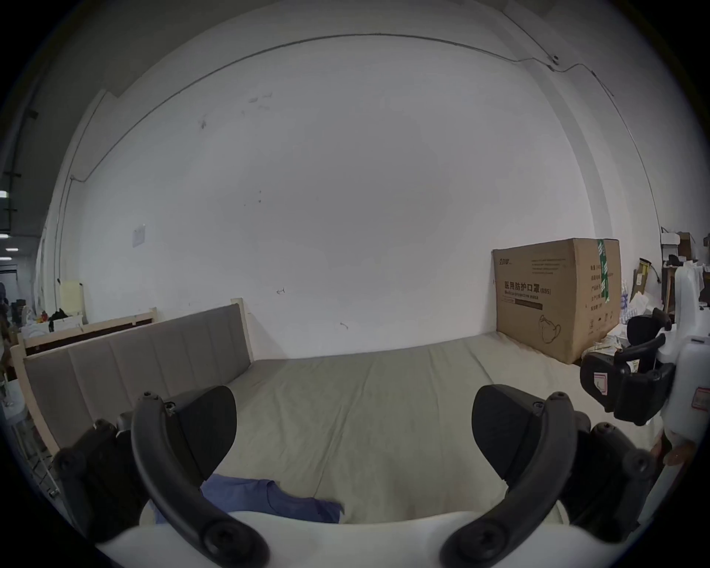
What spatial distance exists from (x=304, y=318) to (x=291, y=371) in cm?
30.4

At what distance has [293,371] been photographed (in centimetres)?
93.9

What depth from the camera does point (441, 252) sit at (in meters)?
1.085

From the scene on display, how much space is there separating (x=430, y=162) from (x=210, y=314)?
4.634 ft

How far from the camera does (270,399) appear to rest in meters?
0.679

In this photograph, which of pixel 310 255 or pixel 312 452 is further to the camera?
pixel 310 255

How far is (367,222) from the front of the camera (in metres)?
1.086

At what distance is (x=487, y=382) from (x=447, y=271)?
0.648 meters

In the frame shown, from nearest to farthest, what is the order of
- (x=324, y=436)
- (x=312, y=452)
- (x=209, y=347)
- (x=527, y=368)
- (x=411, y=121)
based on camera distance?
(x=312, y=452) → (x=324, y=436) → (x=527, y=368) → (x=209, y=347) → (x=411, y=121)

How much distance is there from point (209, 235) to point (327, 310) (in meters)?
0.914

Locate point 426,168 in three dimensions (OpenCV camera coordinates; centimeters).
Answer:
(40.8, -66.8, 104.7)

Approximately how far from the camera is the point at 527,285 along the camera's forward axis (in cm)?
80.4

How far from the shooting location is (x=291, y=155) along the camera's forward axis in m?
1.075

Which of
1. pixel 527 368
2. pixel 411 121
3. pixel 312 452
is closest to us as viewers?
pixel 312 452

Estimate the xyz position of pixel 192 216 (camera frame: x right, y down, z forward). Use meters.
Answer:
(-1.131, -0.478, 1.121)

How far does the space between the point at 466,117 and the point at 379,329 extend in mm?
1523

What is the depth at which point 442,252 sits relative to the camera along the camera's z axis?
3.559 ft

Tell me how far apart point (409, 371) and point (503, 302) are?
2.329ft

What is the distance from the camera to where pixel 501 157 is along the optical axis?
100.3 cm

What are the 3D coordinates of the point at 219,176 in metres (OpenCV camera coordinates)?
(-0.910, -0.731, 1.099)

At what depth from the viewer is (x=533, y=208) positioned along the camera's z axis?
102.0 centimetres

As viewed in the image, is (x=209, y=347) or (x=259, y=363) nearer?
(x=209, y=347)

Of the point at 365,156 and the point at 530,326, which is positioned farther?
the point at 365,156
